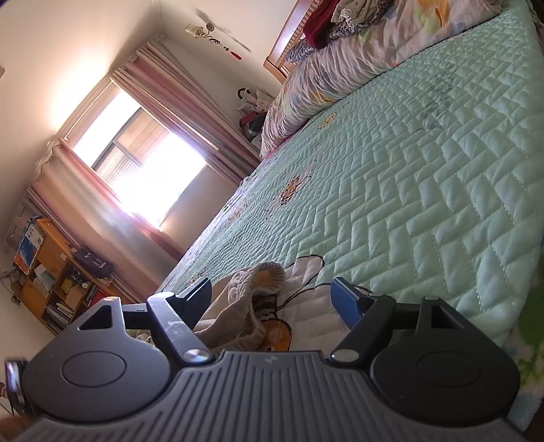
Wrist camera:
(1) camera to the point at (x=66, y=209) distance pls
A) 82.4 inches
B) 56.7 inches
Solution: A
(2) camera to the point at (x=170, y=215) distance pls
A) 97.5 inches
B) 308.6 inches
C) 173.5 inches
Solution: A
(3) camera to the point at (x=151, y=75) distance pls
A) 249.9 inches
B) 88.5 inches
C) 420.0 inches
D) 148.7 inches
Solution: B
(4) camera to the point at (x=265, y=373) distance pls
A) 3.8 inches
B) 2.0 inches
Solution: B
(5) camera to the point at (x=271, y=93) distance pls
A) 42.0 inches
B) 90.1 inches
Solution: B
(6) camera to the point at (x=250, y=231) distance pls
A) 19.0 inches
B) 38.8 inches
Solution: A
